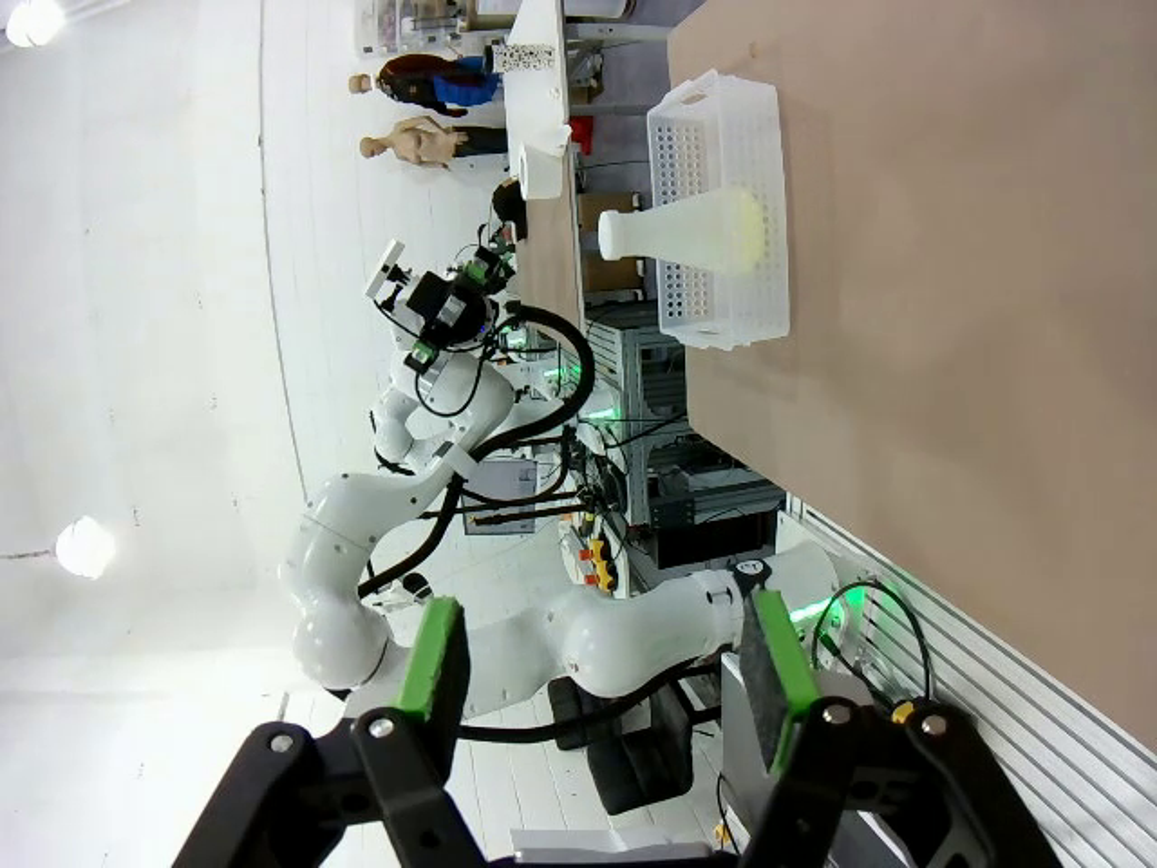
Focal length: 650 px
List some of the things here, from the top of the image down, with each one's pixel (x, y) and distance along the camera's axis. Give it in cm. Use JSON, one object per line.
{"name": "mannequin", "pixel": [436, 84], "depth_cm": 367.6}
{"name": "white plastic basket", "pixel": [711, 131], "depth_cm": 73.8}
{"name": "mannequin", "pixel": [423, 141], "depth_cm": 399.1}
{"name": "black office chair", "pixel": [630, 771], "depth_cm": 239.1}

